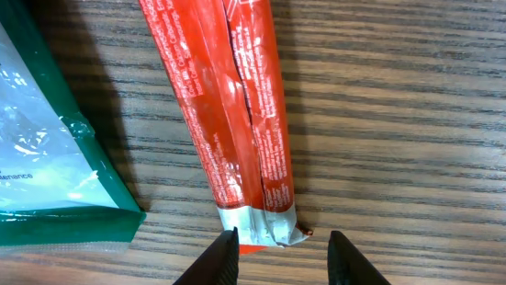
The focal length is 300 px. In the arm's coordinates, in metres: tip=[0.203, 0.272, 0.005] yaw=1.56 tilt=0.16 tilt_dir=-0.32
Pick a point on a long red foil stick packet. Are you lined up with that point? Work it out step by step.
Long red foil stick packet: at (207, 8)
Spot straight below the gripper: (283, 220)
Offset right in the image ~ -0.018 m
Offset up in the image ~ 0.068 m
Image right, in the arm's axes = (cos(yaw), sin(yaw)) = (cos(1.56), sin(1.56)) = (0.011, 1.000)
Image up, in the arm's axes = (-sin(yaw), cos(yaw)) = (-1.000, 0.011)
Move = offset right * image right + offset up * image up = -0.018 * (0.011, 1.000) + 0.068 * (-1.000, 0.011) = (-0.068, -0.017) m
Goal = tip + move = (0.203, 0.272) + (-0.068, -0.017) = (0.135, 0.255) m
Length of the move = sqrt((-0.068)**2 + (-0.017)**2) = 0.070 m
Lined up (within 0.02 m)? 0.070 >= 0.02, so no
